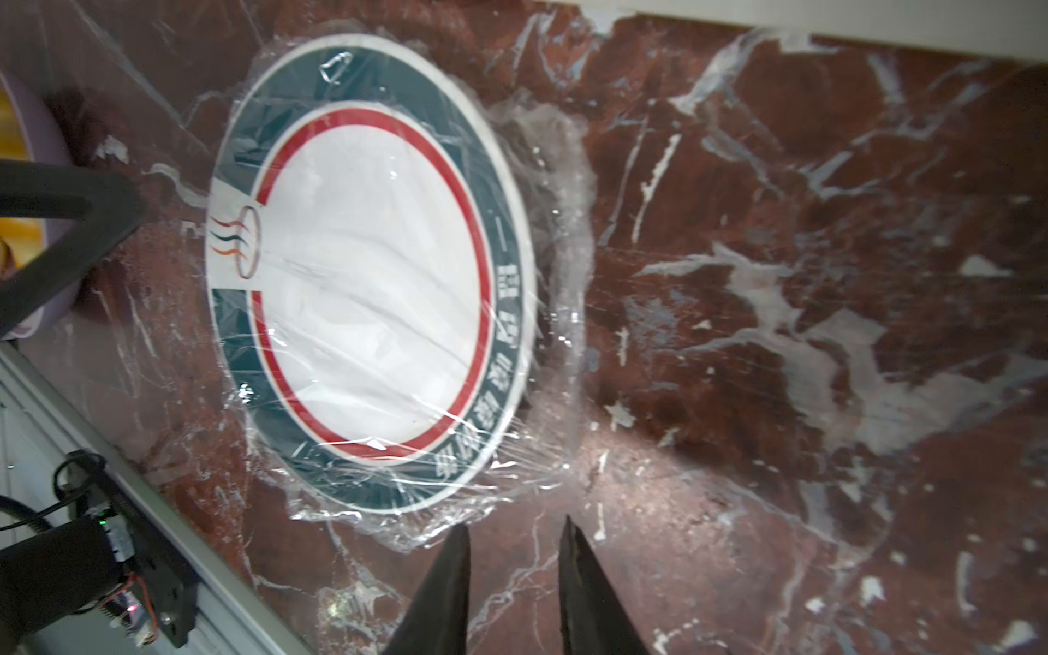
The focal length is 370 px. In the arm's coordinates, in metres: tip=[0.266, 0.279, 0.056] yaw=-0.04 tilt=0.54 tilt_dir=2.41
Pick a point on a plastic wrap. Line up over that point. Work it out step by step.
Plastic wrap: at (402, 242)
Spot straight below the gripper: (570, 455)
Offset right in the image ≈ -0.071 m
Offset up in the image ≈ 0.076 m
Image right, in the arm's axes = (cos(yaw), sin(yaw)) = (cos(-0.04), sin(-0.04)) = (0.999, -0.040)
Image up, in the arm's axes = (-sin(yaw), cos(yaw)) = (0.040, 0.999)
Move = offset right × image right + offset up × image up = -0.071 × (0.999, -0.040) + 0.076 × (0.040, 0.999) = (-0.068, 0.079) m
New position = tip + move = (0.266, 0.279) + (-0.068, 0.079) = (0.198, 0.358) m
Distance to move = √((-0.068)² + 0.079²) = 0.104 m
Already lined up (within 0.02 m)? 0.104 ≥ 0.02, so no
